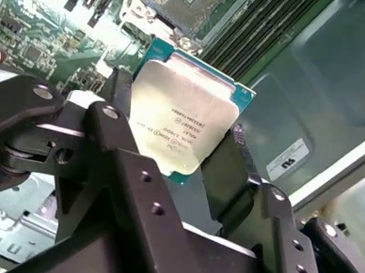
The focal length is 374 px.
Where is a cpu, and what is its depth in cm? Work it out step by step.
Position in the image: (185, 123)
Edge pixels: (132, 85), (220, 140)
Apparent size = sqrt((220 - 132)**2 + (140 - 85)**2) = 104 px
True size ~ 4.2 cm
Distance from the camera = focal length * true size / apparent size = 374 * 4.2 / 104 = 15.1 cm
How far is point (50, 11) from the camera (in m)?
0.30
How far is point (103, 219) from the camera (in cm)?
8.8
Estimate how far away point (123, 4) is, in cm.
28.9
